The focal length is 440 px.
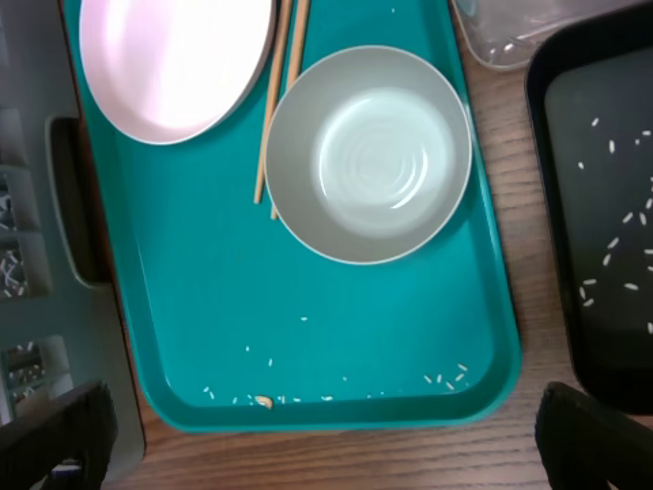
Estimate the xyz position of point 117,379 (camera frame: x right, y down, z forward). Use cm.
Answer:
(-18.5, 11.8, 38.8)

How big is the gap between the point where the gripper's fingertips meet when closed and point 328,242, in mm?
180

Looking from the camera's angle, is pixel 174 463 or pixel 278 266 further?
pixel 174 463

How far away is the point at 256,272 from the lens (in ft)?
1.085

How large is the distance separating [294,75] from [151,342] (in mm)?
248

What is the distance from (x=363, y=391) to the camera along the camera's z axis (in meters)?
0.304

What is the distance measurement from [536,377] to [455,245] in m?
0.090

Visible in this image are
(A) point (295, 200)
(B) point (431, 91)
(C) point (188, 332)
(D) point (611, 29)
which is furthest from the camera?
(C) point (188, 332)

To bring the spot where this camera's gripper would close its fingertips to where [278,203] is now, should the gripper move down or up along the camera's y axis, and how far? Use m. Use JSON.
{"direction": "up", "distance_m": 0.060}

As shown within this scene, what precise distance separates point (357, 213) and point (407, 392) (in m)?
0.123

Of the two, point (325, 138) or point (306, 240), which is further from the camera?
point (325, 138)

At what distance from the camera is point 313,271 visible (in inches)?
12.27

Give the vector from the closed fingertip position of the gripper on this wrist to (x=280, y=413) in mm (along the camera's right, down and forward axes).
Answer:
(-33, 91, 234)

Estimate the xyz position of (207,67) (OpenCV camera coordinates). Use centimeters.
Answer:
(-9.1, -13.5, 33.4)

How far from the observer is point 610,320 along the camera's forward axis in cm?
24.1

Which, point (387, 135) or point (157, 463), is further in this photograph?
point (157, 463)

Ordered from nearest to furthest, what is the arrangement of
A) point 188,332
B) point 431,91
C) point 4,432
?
point 4,432 < point 431,91 < point 188,332

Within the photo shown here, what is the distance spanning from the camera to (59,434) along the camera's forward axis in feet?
0.249

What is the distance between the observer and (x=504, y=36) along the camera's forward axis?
0.248m

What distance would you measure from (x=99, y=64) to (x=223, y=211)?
0.170m

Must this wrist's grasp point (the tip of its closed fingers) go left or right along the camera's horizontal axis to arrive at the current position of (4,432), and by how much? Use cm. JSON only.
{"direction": "left", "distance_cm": 5.0}

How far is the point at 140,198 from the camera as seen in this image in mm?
373

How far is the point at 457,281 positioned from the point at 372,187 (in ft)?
0.262

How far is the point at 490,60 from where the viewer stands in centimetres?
25.1

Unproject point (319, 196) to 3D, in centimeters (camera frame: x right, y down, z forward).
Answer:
(-0.5, -3.2, 29.1)

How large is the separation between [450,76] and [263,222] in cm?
16.0

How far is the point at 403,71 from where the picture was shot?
0.251m
